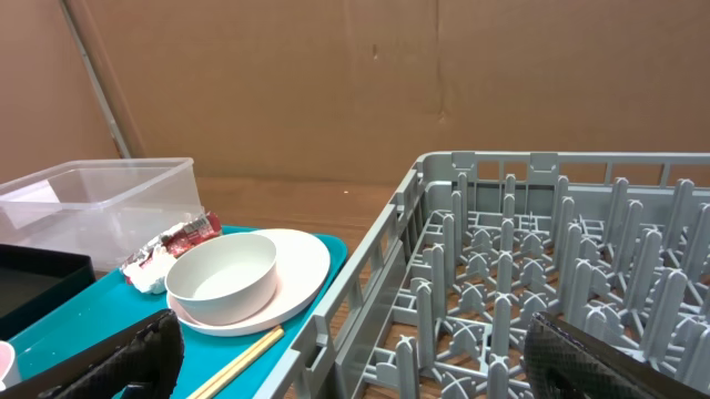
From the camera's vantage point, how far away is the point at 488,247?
409 mm

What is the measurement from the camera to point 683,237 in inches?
14.26

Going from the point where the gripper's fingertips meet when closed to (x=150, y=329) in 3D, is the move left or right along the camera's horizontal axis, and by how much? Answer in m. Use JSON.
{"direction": "left", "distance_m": 0.046}

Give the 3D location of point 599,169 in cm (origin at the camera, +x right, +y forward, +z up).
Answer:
(29.4, 42.3, 3.5)

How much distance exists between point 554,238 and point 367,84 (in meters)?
0.368

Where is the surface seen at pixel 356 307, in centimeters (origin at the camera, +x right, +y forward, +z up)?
(0.4, 27.9, -8.5)

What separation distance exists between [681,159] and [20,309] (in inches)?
28.44

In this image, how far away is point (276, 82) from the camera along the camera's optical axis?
673mm

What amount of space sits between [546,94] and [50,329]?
68.7cm

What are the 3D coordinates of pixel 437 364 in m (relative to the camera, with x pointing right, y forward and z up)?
(0.067, 0.278, -0.129)

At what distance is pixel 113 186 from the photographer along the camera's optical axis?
0.696m

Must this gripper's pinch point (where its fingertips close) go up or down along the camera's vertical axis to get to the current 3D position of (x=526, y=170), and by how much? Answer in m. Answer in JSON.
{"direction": "up", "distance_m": 0.070}

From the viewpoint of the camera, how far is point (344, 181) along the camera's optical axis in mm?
704

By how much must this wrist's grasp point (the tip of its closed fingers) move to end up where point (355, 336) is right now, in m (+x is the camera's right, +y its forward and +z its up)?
(0.003, 0.170, -0.067)

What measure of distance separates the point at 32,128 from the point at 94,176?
273mm

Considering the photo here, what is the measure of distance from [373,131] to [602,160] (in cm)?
34.7

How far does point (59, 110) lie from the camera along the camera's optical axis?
849 mm

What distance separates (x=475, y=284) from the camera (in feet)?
1.216

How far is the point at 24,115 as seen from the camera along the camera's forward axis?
79.5 centimetres

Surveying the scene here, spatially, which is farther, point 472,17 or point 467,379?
point 472,17

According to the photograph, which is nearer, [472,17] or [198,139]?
[472,17]

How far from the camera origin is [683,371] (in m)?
0.216

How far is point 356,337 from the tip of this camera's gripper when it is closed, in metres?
0.185

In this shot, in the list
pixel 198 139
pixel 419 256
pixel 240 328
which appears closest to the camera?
pixel 240 328

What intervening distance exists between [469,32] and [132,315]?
0.567 meters

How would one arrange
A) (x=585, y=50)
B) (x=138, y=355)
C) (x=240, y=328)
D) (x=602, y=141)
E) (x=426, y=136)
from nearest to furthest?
1. (x=138, y=355)
2. (x=240, y=328)
3. (x=585, y=50)
4. (x=602, y=141)
5. (x=426, y=136)

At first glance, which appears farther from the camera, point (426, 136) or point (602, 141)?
point (426, 136)
